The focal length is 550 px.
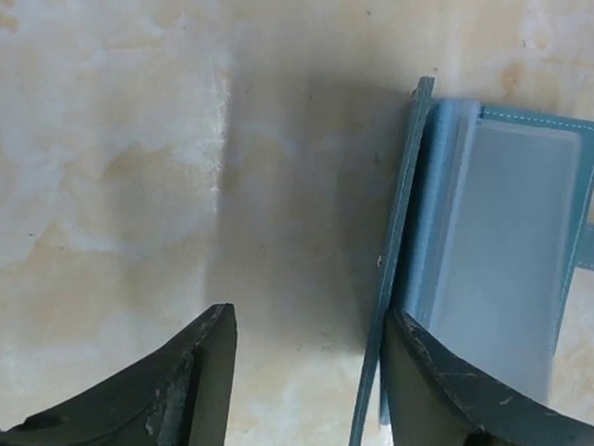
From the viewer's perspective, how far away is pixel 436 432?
8.3cm

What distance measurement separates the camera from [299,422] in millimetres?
212

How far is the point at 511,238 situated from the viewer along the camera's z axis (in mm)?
216

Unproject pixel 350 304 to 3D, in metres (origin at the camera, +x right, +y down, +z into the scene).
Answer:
(0.021, 0.032, 0.210)

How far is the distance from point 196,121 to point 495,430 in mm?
126

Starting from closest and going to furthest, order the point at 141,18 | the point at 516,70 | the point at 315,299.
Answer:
the point at 141,18 < the point at 315,299 < the point at 516,70

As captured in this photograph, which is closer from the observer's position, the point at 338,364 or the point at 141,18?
the point at 141,18

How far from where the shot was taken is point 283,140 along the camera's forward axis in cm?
18.1

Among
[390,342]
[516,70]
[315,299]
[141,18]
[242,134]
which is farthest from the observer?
[516,70]

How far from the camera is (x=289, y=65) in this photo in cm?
17.7

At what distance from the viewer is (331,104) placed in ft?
0.61

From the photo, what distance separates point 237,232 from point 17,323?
0.07m

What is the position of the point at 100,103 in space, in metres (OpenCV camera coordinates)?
(-0.054, -0.033, 0.152)

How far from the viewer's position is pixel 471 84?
216 mm

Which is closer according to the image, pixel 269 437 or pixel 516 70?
pixel 269 437

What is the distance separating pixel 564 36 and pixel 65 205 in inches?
8.29

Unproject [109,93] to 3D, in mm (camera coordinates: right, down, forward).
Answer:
(-51, -35, 153)

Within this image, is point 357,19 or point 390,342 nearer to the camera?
point 390,342

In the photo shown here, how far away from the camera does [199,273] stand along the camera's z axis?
17.7cm

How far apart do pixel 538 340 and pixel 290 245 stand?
12.3 centimetres

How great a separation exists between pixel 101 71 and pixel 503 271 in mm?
163

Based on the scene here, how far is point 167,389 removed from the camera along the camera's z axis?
0.288 feet

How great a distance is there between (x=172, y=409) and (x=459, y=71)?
17.4 cm
